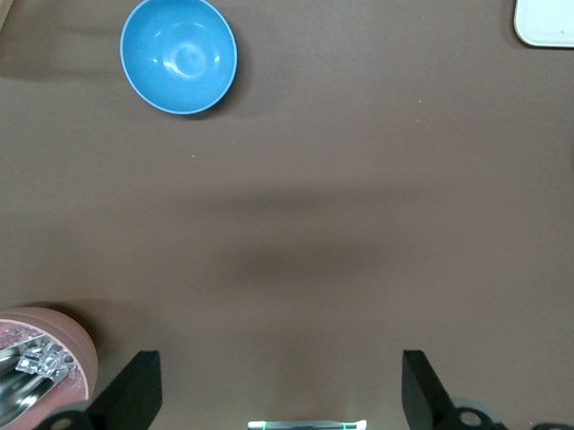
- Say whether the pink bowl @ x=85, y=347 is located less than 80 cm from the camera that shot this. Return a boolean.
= True
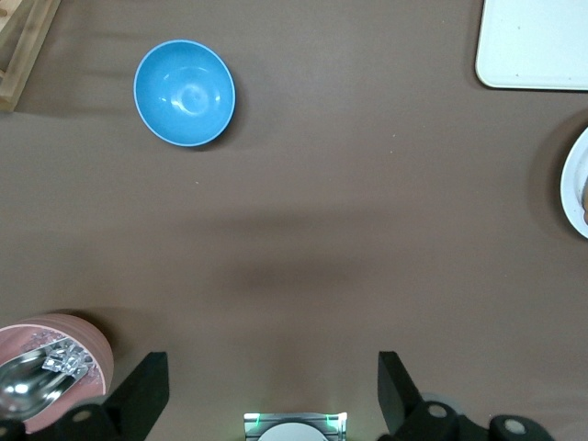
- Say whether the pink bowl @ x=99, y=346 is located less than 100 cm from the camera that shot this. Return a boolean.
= True
